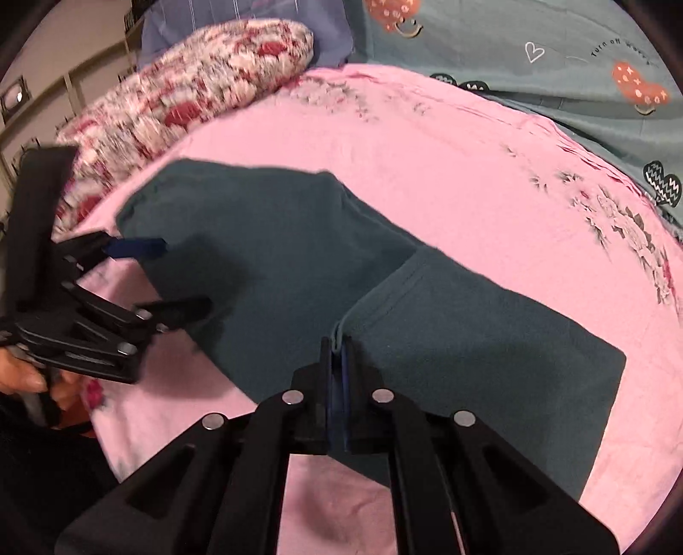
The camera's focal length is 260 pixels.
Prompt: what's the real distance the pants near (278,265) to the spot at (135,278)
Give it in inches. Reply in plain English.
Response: roughly 6.0 in

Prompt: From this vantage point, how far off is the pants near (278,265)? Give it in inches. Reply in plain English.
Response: Estimated at 7.7 in.

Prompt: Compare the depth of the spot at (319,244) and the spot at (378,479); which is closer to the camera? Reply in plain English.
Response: The spot at (378,479) is nearer the lens.

